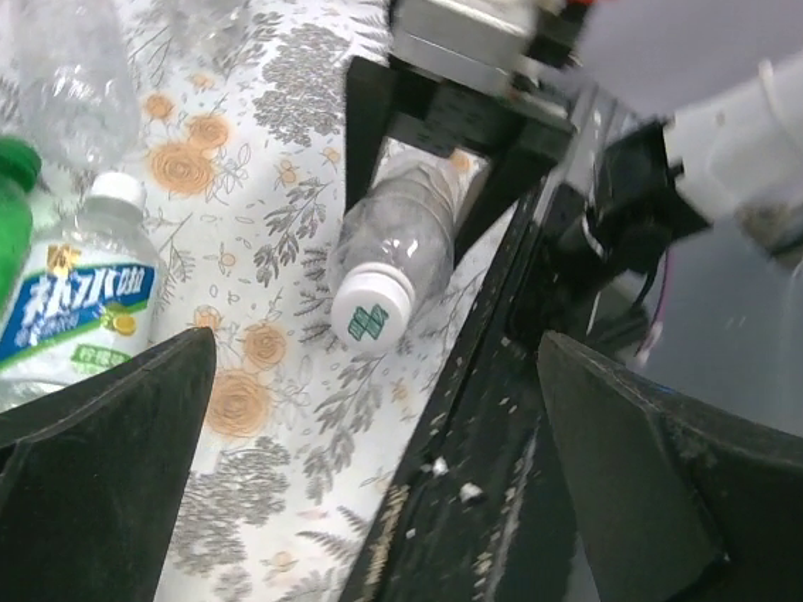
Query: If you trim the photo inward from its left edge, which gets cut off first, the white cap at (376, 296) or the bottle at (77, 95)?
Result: the bottle
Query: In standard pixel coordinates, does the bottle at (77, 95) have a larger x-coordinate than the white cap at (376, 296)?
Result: no
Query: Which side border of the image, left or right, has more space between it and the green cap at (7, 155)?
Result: right
